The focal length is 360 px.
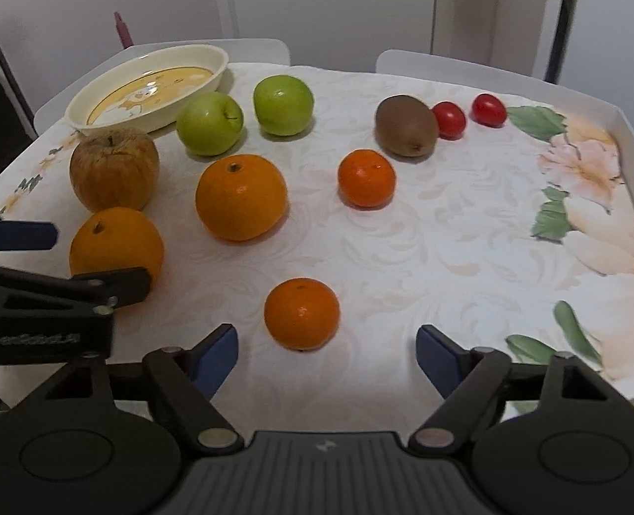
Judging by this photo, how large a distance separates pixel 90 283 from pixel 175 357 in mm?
69

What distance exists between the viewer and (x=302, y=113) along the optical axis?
0.28 metres

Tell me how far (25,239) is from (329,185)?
0.22m

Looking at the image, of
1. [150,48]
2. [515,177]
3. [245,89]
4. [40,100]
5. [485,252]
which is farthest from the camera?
[40,100]

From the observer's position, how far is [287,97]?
10.79 inches

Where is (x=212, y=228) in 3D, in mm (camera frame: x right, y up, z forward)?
(-65, 18, 224)

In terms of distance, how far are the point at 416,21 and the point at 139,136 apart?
1.13 metres

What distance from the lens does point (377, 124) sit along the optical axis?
0.28 metres

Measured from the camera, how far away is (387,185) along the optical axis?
0.23m

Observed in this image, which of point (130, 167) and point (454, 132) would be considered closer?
point (130, 167)

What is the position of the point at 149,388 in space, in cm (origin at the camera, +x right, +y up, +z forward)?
(-4.2, -3.3, 8.1)

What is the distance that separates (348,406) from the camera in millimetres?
166

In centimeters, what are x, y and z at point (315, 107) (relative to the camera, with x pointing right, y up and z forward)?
(-0.2, 14.4, 33.5)

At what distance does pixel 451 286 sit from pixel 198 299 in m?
0.15

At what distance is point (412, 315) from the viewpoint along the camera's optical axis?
0.19 m

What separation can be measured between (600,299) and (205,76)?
0.45m

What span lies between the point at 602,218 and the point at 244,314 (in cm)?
27.1

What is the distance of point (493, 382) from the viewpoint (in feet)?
0.25

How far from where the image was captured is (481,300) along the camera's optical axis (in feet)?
0.64

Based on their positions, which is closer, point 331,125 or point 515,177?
point 515,177

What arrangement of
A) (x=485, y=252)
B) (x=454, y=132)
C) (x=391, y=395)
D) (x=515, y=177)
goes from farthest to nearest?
(x=454, y=132) → (x=515, y=177) → (x=485, y=252) → (x=391, y=395)

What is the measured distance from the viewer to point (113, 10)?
0.77 metres

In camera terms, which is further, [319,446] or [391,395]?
[391,395]
